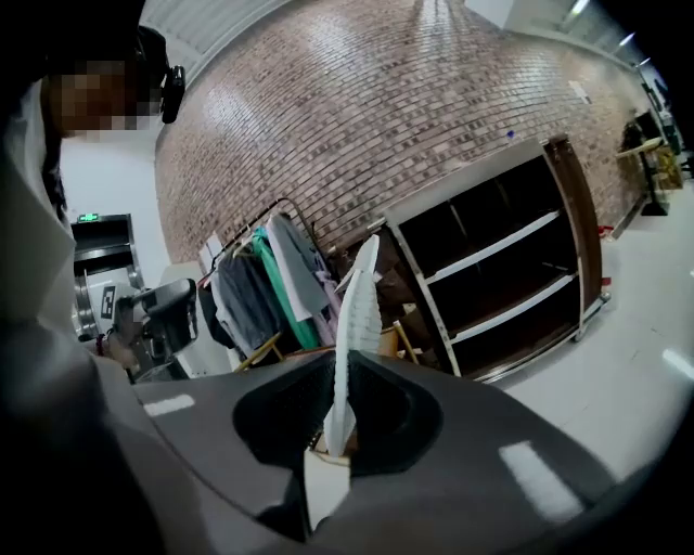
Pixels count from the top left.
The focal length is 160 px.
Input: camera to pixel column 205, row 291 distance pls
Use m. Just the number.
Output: 0.980
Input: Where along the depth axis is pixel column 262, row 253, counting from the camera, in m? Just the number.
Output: 0.805
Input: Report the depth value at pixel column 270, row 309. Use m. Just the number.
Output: 1.043
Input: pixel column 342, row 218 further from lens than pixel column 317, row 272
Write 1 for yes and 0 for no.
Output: 1
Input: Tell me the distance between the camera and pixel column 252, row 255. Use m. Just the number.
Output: 1.043
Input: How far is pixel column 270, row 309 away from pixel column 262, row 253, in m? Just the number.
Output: 0.433
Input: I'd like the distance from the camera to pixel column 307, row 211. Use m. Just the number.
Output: 1.134
